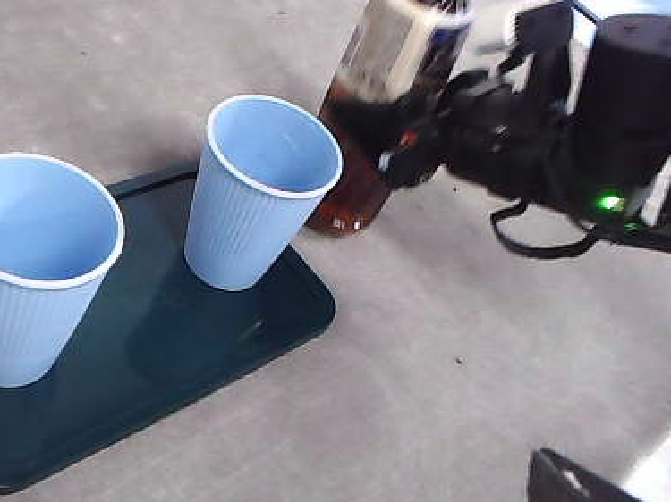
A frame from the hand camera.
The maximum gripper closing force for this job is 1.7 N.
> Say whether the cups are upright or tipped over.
The cups are standing upright.
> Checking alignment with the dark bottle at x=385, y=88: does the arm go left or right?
Right.
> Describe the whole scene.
Two light blue ribbed cups with white rims stand on a dark tray on a grey surface. Behind them, a black robotic gripper with a green light is at a bottle of dark brown liquid. Part of another dark object shows at the lower right edge.
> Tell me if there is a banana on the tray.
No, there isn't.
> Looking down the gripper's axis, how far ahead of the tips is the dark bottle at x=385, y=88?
It's 16.3 inches.
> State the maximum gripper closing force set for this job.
The maximum gripper closing force is 1.7 N.
